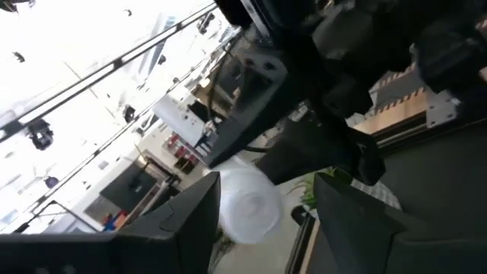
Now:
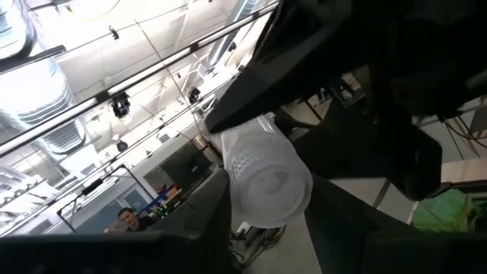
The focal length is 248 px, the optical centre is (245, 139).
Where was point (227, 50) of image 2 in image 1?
[157, 63]
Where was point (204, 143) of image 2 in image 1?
[146, 161]
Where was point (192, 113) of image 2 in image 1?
[130, 132]
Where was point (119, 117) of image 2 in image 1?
[42, 149]
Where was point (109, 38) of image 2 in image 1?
[11, 62]
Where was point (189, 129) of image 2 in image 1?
[131, 151]
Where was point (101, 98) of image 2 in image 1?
[12, 129]
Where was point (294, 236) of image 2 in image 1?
hidden
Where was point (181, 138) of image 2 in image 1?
[123, 162]
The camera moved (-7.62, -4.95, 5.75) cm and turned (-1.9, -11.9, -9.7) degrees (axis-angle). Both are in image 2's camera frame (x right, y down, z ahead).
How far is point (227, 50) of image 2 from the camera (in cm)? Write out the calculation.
In image 1: (157, 63)
Lens distortion: small
With the camera's turn undone = (157, 63) rotated by (1.9, 11.9, 9.7) degrees = (225, 48)
Parallax in x = 225 - 227 = -2 px, too small to triangulate
Depth: about 455.0 cm
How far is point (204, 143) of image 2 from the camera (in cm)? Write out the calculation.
In image 1: (146, 161)
Lens distortion: small
With the camera's turn undone = (146, 161) rotated by (1.9, 11.9, 9.7) degrees = (200, 140)
Parallax in x = 200 - 204 = -4 px, too small to triangulate
Depth: about 341.5 cm
